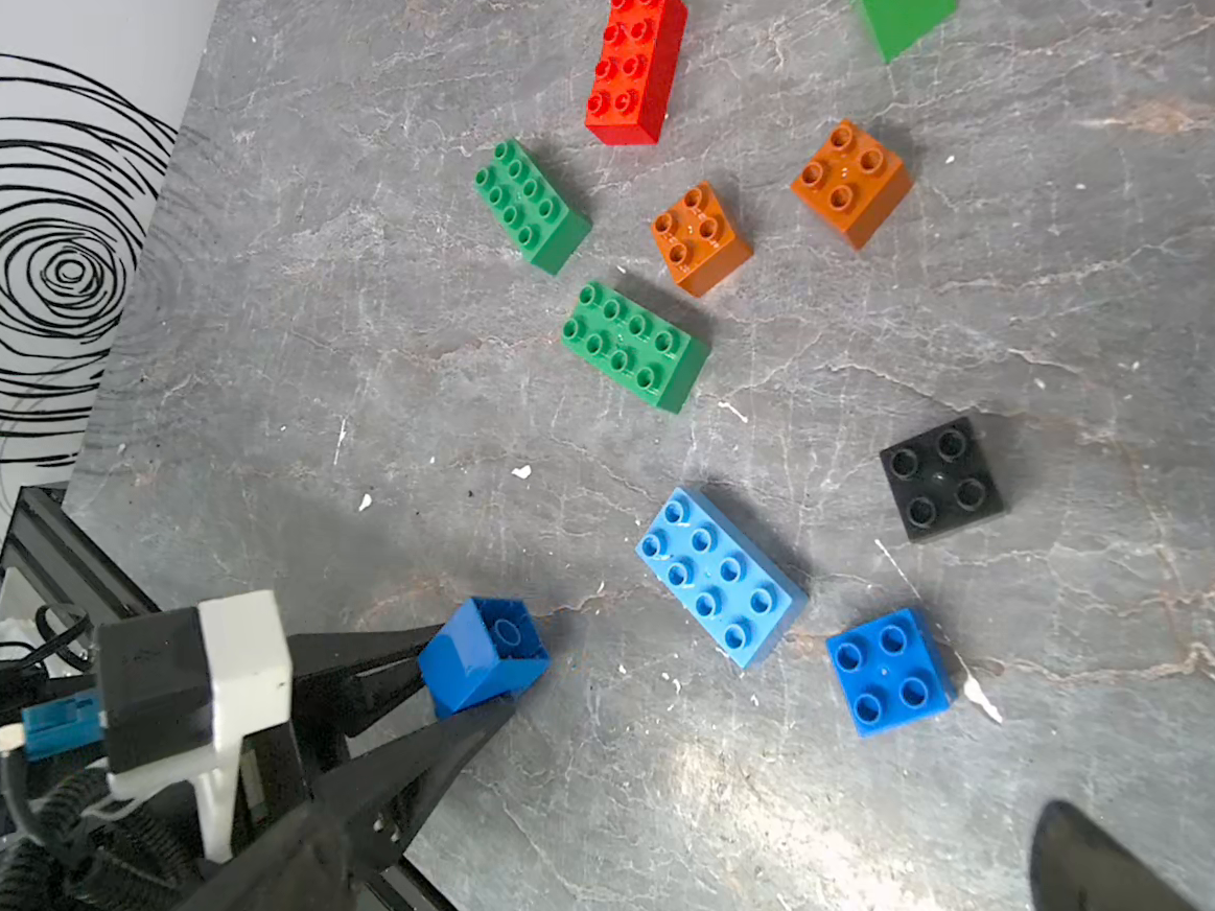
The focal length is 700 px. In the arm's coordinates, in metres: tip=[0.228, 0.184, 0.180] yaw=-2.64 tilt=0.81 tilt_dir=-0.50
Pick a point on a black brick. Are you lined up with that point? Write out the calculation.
Black brick: at (940, 477)
Going straight down, the gripper lands at: (923, 693)
Gap right in the picture ≈ 0.008 m
Gap up in the picture ≈ 0.065 m
Picture right, in the arm's axes = (cos(yaw), sin(yaw)) = (cos(-2.64), sin(-2.64)) = (-0.877, -0.481)
Picture up, in the arm's axes = (-sin(yaw), cos(yaw)) = (0.481, -0.877)
Move = gap right * picture right + gap up * picture up = 0.008 * (-0.877, -0.481) + 0.065 * (0.481, -0.877) = (0.024, -0.061) m
Target = tip + move = (0.228, 0.184) + (0.024, -0.061) = (0.252, 0.123) m
Distance to move = sqrt(0.024^2 + (-0.061)^2) = 0.066 m
Lined up (within 0.02 m)? 0.066 >= 0.02, so no
